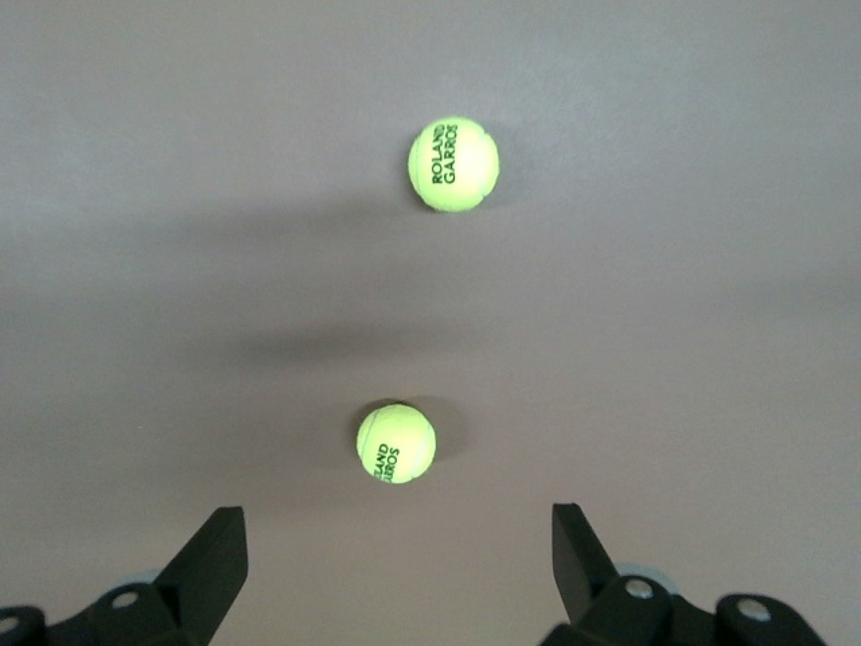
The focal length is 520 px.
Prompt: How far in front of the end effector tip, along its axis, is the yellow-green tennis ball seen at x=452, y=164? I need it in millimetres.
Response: 219

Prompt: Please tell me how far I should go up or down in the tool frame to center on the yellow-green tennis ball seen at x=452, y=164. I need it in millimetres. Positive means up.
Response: 148

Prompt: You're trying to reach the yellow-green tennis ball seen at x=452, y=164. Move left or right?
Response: right

